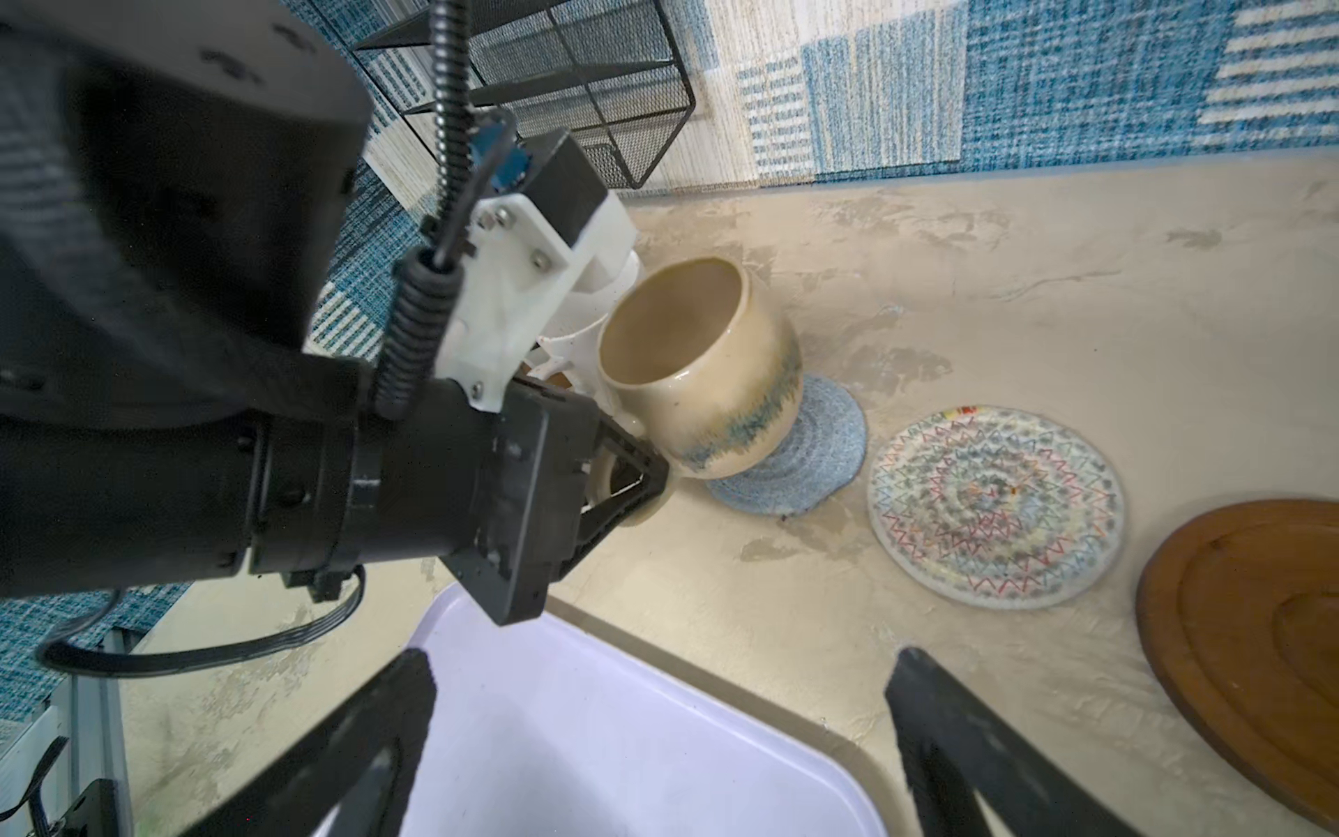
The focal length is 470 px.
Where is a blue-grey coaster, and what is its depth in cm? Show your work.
Pixel: (816, 460)
Endpoints: (750, 512), (854, 399)
Span in the image = sqrt((854 - 750)^2 + (512 - 399)^2) = 154 px
Real span: about 9.5 cm
Distance from the camera = focal length * real span / span in the image = 470 * 9.5 / 154 = 29.0 cm
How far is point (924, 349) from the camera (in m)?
0.31
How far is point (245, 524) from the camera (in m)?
0.11
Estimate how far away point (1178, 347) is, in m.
0.24
